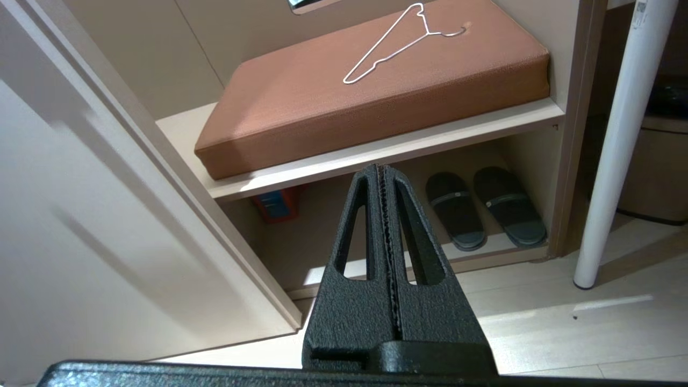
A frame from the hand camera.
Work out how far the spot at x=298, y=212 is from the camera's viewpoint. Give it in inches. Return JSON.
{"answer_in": 44.3}
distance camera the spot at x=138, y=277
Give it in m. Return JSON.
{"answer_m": 0.721}
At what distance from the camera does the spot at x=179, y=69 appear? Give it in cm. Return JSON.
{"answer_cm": 101.9}
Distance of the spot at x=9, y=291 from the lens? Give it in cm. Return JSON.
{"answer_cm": 74.5}
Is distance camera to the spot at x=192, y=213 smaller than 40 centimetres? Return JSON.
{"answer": false}
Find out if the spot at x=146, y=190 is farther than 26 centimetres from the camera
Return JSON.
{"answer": true}
